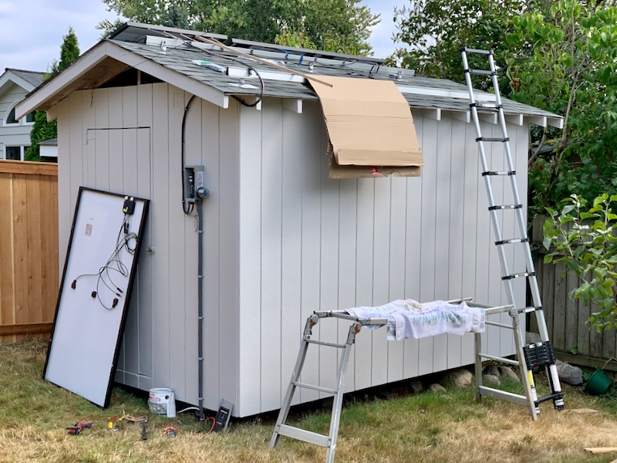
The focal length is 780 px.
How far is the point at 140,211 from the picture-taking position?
19.2 feet

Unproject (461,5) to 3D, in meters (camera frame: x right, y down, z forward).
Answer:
(2.28, -3.37, 11.59)

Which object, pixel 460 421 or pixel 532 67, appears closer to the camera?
pixel 460 421

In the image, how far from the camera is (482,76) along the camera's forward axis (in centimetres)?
1109

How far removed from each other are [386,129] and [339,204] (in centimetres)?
65

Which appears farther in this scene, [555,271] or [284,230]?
[555,271]

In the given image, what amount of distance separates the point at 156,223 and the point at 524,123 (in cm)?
356

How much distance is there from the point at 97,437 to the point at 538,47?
6041 millimetres

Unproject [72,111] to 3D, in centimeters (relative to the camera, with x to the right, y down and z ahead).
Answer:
(-201, -102, 664)

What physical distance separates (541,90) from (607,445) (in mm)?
4238

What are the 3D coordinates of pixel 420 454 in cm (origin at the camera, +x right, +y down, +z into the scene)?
(72, 144, 502)

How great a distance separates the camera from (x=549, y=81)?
819 centimetres

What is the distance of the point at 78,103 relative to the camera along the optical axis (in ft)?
21.5

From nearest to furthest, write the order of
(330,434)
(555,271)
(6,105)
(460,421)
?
(330,434)
(460,421)
(555,271)
(6,105)

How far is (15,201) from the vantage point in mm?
7727

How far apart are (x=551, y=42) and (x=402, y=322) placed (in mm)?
4326

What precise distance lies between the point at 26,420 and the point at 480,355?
3.41m

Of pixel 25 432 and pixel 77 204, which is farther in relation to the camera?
pixel 77 204

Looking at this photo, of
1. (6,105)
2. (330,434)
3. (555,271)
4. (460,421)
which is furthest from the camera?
(6,105)

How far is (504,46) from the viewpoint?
1077 cm

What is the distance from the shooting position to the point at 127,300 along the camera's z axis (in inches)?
229

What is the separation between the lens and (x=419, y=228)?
6.36 metres

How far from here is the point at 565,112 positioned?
8.50 meters
